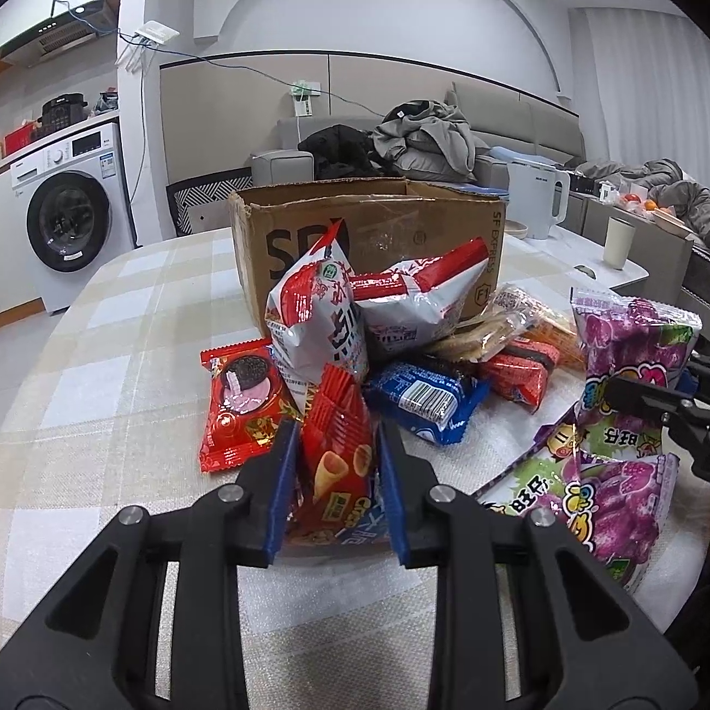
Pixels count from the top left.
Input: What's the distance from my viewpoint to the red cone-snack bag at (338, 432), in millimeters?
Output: 107 mm.
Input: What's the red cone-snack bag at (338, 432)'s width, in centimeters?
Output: 2.4 cm.
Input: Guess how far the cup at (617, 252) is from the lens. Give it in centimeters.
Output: 67.0 cm.
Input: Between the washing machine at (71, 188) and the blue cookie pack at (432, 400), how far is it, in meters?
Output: 1.683 m.
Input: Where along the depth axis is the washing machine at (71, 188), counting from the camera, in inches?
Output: 40.4 in.
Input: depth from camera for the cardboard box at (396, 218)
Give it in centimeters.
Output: 20.7 cm.
